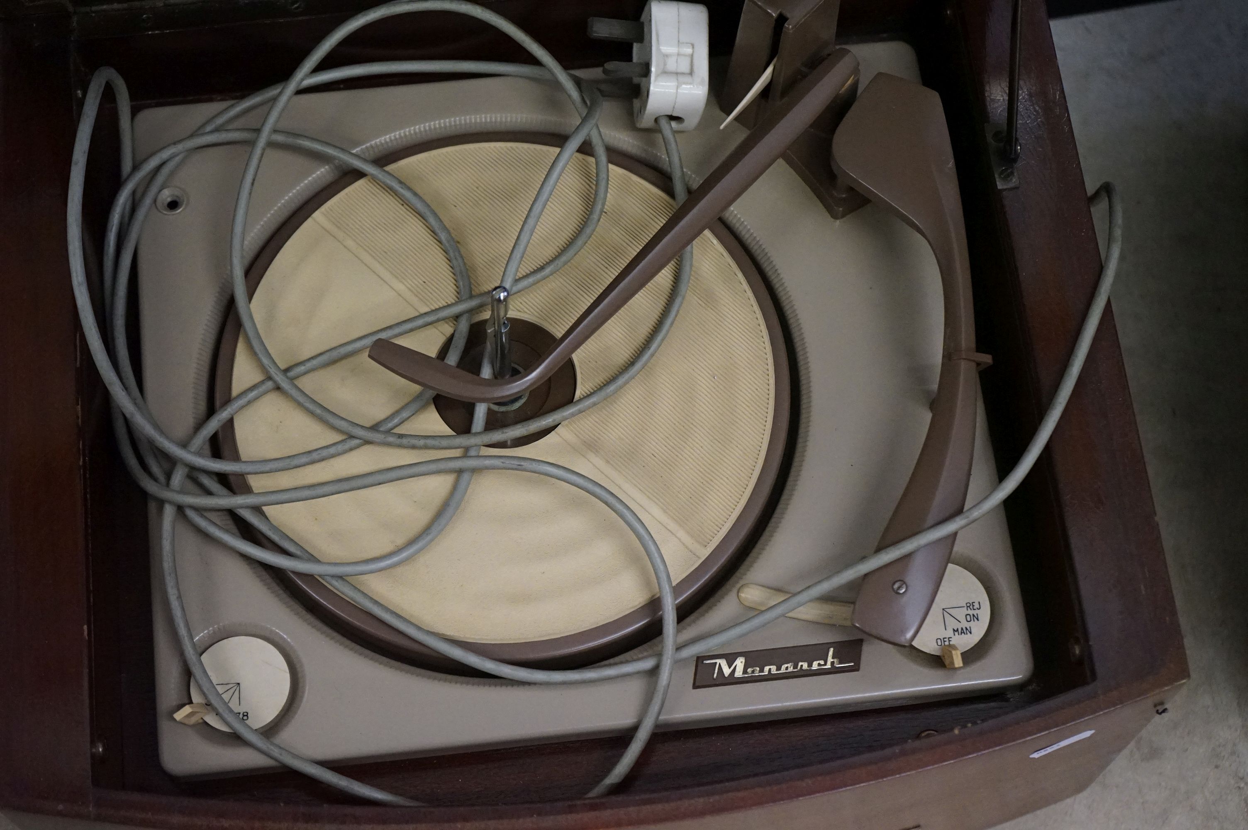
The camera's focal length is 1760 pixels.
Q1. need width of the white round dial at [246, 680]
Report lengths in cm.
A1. Best guess: 3.7 centimetres.

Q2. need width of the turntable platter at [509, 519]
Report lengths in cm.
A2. Best guess: 21.7 centimetres.

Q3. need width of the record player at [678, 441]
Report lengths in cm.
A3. Best guess: 33.5 centimetres.

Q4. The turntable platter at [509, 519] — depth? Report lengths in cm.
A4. It's roughly 66.2 centimetres from the lens.

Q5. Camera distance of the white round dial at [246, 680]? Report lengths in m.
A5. Its depth is about 0.642 metres.

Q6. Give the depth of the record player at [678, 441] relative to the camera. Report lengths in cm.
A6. 67.8 centimetres.

